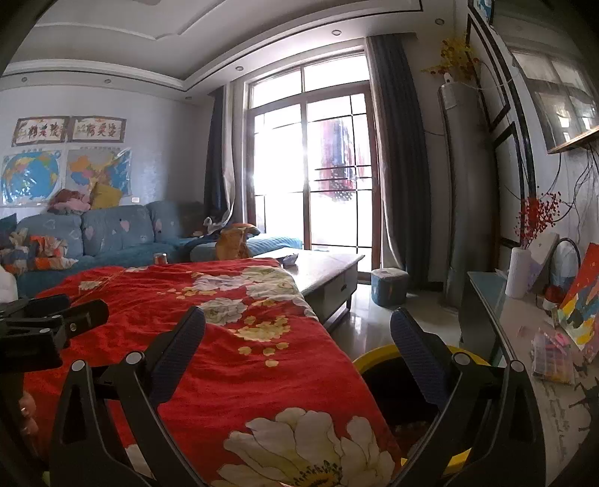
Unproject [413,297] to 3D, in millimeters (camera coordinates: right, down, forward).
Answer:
(983, 439, 1759)

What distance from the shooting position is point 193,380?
0.700 ft

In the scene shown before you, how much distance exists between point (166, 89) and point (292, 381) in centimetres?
374.8

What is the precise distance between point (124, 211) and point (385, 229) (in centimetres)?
287.9

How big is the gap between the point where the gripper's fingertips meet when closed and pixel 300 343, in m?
0.20

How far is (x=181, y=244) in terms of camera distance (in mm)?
2222

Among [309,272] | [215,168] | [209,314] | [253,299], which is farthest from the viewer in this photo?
[215,168]

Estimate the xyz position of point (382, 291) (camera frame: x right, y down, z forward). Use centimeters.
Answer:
(64.9, 35.0, 167.3)

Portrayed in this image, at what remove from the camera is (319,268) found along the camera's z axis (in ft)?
4.34

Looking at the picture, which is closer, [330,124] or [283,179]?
[330,124]

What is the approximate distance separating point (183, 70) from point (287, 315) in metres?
3.53

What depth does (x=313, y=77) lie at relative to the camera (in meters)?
2.29

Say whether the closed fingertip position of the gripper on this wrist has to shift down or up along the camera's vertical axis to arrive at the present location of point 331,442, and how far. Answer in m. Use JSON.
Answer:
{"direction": "down", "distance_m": 0.127}

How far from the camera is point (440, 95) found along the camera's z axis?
51.48 inches

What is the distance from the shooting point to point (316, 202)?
259.4cm

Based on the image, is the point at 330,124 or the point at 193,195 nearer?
the point at 330,124

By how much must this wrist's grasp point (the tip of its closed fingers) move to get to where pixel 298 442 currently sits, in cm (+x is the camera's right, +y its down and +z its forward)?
(-0.1, 12.5, 0.9)

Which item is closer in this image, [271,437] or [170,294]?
[271,437]

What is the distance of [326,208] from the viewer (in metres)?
2.55

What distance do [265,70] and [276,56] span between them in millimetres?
361

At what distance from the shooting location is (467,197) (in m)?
1.29

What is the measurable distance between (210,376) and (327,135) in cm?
262.2

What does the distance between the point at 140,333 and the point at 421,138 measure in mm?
2167

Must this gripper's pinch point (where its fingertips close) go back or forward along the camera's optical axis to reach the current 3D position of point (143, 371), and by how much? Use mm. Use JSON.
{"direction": "back", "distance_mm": 71}

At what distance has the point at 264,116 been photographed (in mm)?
2710

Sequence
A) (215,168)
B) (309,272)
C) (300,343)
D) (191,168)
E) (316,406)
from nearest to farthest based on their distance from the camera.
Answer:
(316,406) < (300,343) < (309,272) < (215,168) < (191,168)

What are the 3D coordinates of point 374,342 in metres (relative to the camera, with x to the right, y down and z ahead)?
(0.450, 0.564, 1.212)
